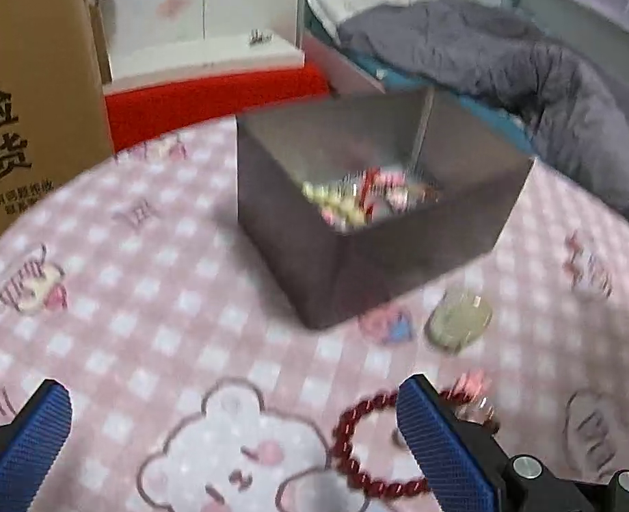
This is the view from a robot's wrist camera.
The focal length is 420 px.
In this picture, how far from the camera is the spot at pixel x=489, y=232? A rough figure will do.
234 millimetres.
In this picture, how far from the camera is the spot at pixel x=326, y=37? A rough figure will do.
1349 millimetres.
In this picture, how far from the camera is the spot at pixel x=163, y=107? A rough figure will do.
1150 millimetres.
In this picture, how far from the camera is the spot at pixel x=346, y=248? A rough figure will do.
160 millimetres.
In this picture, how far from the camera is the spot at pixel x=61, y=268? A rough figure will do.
202 millimetres.
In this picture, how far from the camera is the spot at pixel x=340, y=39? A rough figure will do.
1272 millimetres.
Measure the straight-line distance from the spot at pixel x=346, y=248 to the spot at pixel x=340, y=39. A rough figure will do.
1322 millimetres.
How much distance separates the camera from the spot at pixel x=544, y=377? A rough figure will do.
196 millimetres.
